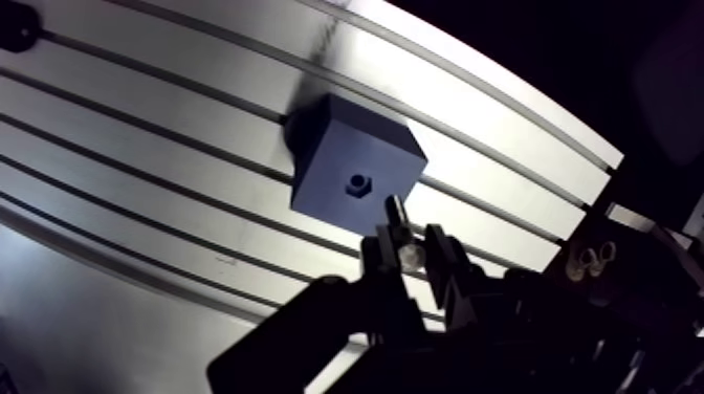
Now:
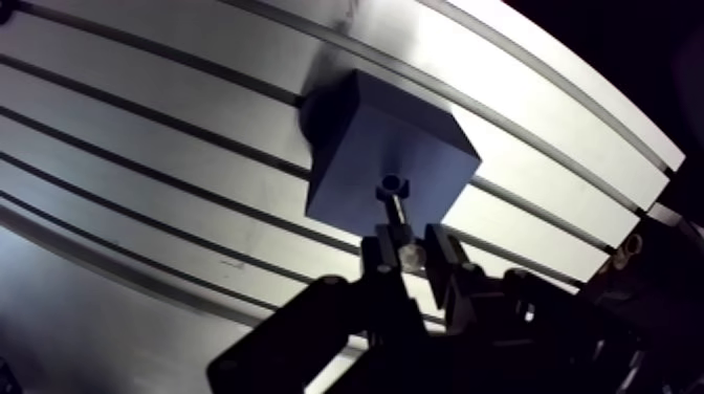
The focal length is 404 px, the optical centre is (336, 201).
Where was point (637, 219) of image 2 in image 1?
[583, 213]
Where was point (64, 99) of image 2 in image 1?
[80, 116]
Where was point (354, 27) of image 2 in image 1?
[327, 59]
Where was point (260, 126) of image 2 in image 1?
[250, 140]
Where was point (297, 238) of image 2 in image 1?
[283, 236]
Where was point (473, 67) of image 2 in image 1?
[425, 88]
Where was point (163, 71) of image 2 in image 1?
[170, 94]
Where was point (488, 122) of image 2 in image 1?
[439, 132]
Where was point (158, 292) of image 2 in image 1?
[159, 289]
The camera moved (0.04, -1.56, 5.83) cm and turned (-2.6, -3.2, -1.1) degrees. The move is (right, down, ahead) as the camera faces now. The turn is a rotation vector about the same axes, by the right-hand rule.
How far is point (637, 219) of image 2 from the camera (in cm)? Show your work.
Match in image 1: (583, 213)
Lens distortion: too large to triangulate
Depth by eye ≈ 31.2 cm
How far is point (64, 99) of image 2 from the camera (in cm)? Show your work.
Match in image 1: (80, 116)
Lens distortion: too large to triangulate
Depth by eye ≈ 25.9 cm
